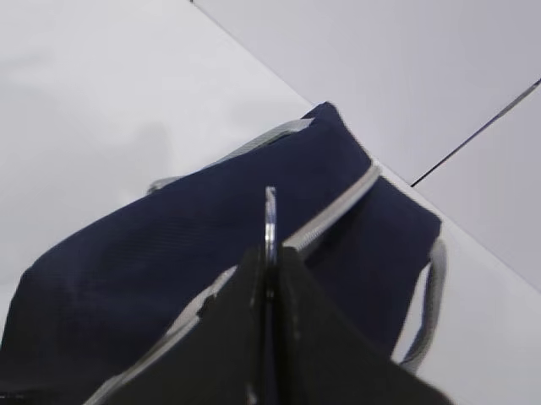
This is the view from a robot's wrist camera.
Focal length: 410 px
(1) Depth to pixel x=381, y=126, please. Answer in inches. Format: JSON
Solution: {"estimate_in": 20.3}
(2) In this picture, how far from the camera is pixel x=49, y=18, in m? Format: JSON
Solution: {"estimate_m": 0.501}
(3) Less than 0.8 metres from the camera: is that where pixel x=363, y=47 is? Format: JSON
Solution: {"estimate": true}
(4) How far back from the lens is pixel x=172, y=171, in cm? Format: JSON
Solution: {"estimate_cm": 44.7}
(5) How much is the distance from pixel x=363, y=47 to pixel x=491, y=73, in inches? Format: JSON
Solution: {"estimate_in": 5.3}
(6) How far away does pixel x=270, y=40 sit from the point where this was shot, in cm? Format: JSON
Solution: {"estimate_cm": 54.1}
